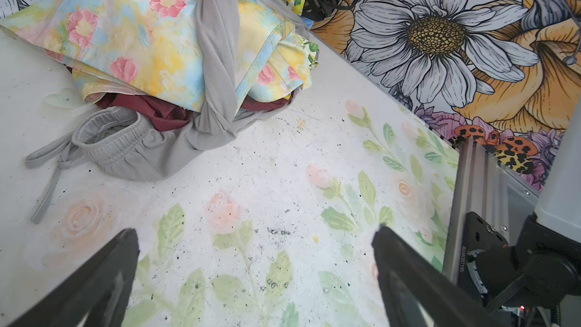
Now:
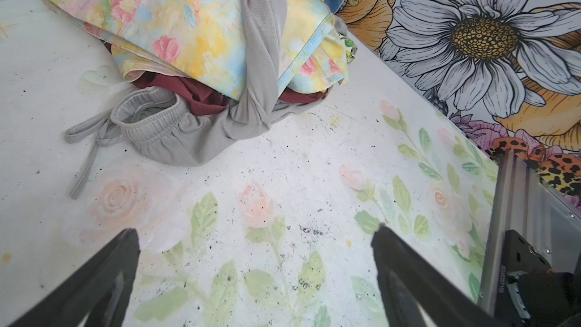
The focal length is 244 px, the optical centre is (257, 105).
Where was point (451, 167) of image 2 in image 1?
[414, 158]
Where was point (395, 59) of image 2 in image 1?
[360, 59]
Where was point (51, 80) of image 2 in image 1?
[11, 107]
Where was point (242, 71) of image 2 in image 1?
[200, 84]
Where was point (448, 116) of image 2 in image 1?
[413, 110]
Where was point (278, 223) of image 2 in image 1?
[245, 228]
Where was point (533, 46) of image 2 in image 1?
[478, 40]
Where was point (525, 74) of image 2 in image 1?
[474, 65]
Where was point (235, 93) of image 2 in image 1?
[196, 106]
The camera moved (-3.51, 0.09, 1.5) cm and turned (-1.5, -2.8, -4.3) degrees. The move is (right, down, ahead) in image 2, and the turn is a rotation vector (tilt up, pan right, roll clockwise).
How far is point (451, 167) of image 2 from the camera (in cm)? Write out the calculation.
Match in image 1: (414, 158)
Lens distortion: small
Corrected for the turn = (414, 158) rotated by (1.5, 2.8, 4.3) degrees = (426, 165)
Parallax in x = 426 - 451 = -25 px
Pixels from centre = 426 - 257 = 169 px
Depth = (focal length × move right - pixels from centre × move ahead) / parallax = (244 × (-3.51) - 169 × 1.5) / (-25) = (-856.44 - 253.5) / (-25) = -1109.94 / (-25) = 44.4 cm
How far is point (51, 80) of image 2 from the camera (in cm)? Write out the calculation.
Match in image 1: (11, 107)
Lens distortion: small
Corrected for the turn = (11, 107) rotated by (1.5, 2.8, 4.3) degrees = (34, 83)
Parallax in x = 34 - 51 = -17 px
Pixels from centre = 34 - 257 = -223 px
Depth = (focal length × move right - pixels from centre × move ahead) / parallax = (244 × (-3.51) - (-223) × 1.5) / (-17) = (-856.44 - (-334.5)) / (-17) = -521.94 / (-17) = 30.7 cm
